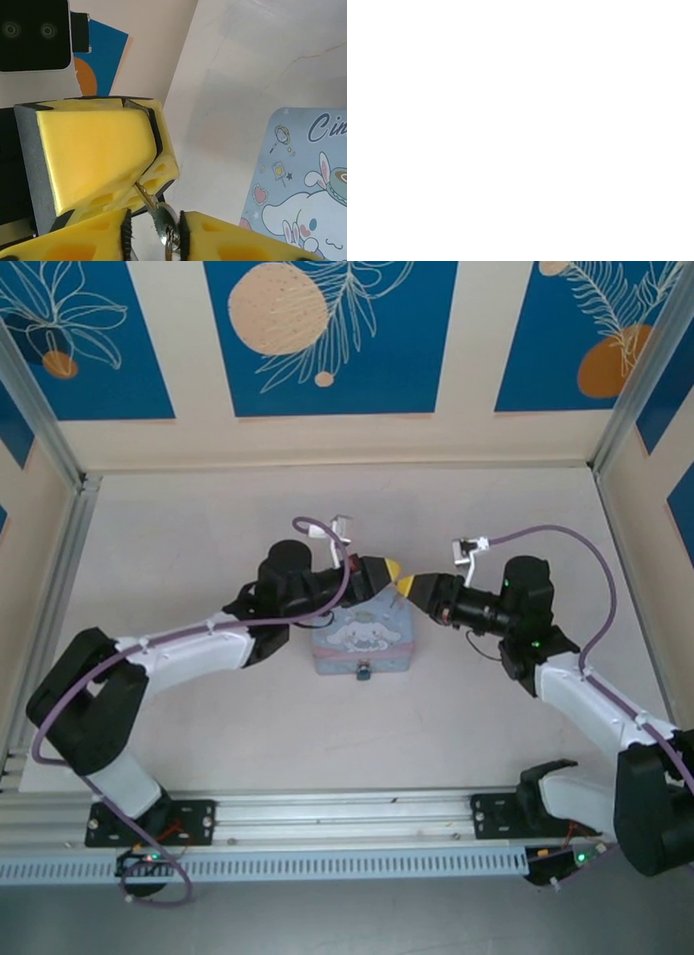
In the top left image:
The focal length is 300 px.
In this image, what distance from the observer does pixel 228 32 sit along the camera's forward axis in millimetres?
564

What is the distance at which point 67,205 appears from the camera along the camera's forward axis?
0.089m

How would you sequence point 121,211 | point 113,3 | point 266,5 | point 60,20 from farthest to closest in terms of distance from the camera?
point 113,3, point 266,5, point 60,20, point 121,211

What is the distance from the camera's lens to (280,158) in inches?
10.02

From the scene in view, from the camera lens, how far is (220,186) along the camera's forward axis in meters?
0.446

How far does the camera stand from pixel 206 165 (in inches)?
19.57

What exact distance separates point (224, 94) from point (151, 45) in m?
0.376

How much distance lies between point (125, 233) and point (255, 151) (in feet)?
1.122

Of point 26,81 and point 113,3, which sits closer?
point 26,81

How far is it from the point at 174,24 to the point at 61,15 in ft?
2.355

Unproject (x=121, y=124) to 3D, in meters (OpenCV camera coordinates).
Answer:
(-0.015, -0.002, 0.088)

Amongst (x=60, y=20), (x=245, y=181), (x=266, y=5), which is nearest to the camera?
(x=60, y=20)

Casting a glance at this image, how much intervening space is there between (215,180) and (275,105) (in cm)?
14.6

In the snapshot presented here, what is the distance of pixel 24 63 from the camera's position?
5.75 inches

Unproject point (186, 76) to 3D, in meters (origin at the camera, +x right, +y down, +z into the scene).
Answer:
(0.030, -0.125, 0.683)

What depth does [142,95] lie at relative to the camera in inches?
32.05

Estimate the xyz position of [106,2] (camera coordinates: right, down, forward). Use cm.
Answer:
(-17.5, -33.4, 75.2)

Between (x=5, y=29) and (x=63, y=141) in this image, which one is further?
(x=5, y=29)

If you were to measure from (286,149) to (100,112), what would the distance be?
20.0 cm

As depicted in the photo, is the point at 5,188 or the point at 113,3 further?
the point at 113,3

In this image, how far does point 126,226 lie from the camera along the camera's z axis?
3.22 inches

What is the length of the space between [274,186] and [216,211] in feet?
0.650

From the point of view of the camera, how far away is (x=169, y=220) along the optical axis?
0.094m
